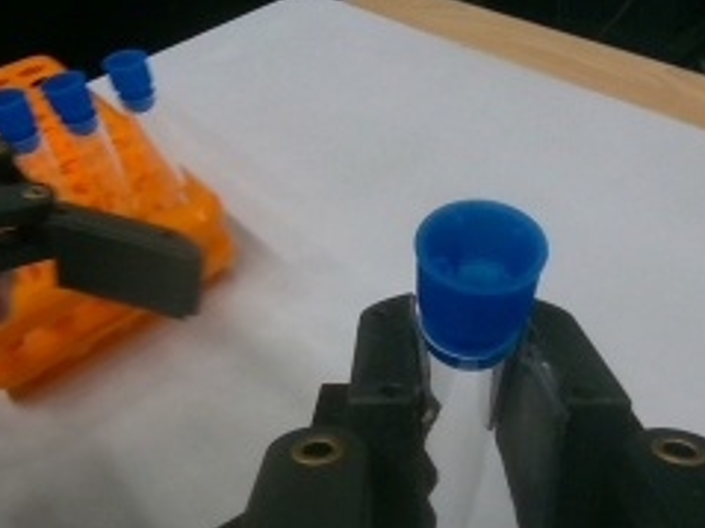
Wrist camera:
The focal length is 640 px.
1. The blue cap at column 482, row 252, length end to end?
2.1 centimeters
2. Is the blue cap at column 482, row 252 small enough across to fit a 3 centimeters opening?
yes
3. the blue cap at column 482, row 252 or the orange rack nearer to camera
the blue cap
4. distance camera the blue-capped test tube at column 66, row 89
23.1 centimeters
